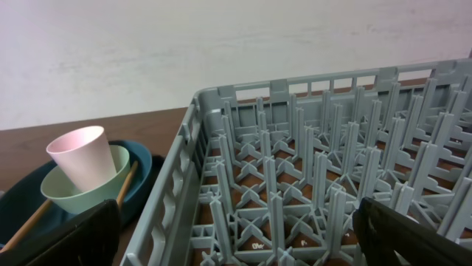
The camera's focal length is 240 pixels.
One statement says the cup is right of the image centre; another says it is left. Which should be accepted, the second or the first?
the second
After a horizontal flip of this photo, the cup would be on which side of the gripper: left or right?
right
